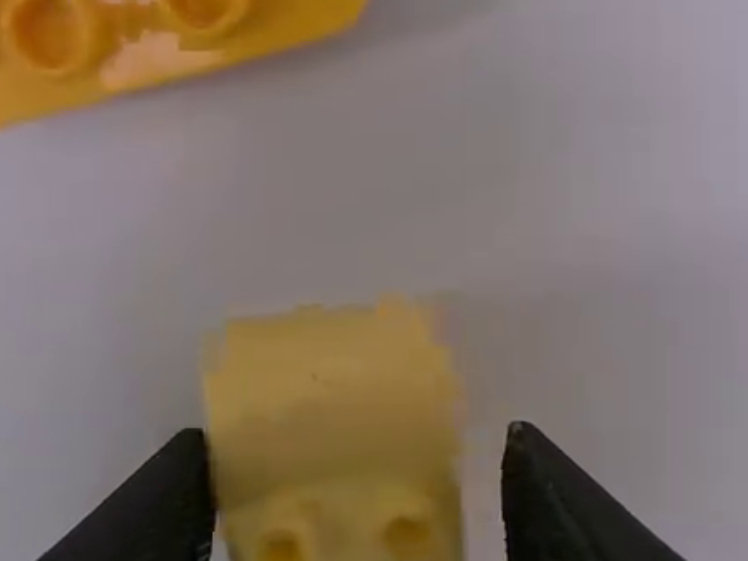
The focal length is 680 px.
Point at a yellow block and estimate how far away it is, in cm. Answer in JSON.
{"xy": [337, 416], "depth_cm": 8.2}
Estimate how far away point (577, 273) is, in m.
0.101
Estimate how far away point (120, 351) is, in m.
0.101
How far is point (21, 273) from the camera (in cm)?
9.7
